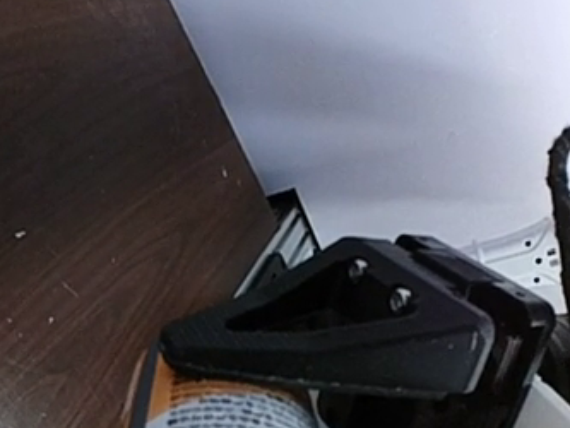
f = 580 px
<question>Figure out whether the spot at pixel [110, 60] or the spot at pixel [367, 7] is nearer the camera.</question>
<answer>the spot at pixel [110, 60]</answer>
<question>Does the spot at pixel [403, 331] or the spot at pixel [380, 314] sit farther from the camera?</question>
<answer>the spot at pixel [380, 314]</answer>
<question>what's the gap in depth from the spot at pixel [531, 314] to the spot at pixel [500, 247]</question>
<answer>roughly 37.0cm</answer>
<question>is the spot at pixel [21, 374] further away than 20cm from cam</question>
<answer>yes</answer>
<question>For the log: distance between the spot at pixel [403, 331] and the spot at pixel [500, 247]?</question>
<answer>roughly 42.0cm</answer>
